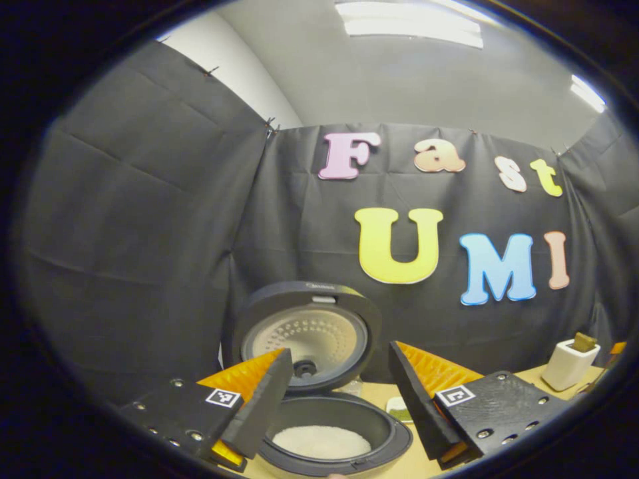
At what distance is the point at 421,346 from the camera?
24.91 inches

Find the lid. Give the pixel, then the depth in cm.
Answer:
(305, 334), 31.6 cm

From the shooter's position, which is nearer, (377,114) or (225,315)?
(225,315)

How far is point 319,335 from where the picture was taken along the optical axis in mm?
326

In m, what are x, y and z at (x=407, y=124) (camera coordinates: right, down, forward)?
(0.454, -0.714, 0.925)

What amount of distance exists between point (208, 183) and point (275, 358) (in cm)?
88.1

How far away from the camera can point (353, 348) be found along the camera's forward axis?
0.35 m

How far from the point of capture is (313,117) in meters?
2.44

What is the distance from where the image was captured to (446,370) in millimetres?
80

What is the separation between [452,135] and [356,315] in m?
1.08

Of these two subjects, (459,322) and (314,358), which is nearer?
(314,358)

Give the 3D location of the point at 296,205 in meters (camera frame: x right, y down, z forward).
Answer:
(-0.105, -0.172, 0.947)

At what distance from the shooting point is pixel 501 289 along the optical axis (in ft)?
1.90

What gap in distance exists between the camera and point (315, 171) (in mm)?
991

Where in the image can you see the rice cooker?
[333,433]

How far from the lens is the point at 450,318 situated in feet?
2.06

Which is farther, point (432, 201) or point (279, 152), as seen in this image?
point (279, 152)

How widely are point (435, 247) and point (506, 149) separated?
75.6 centimetres

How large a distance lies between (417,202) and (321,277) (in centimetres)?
52.2
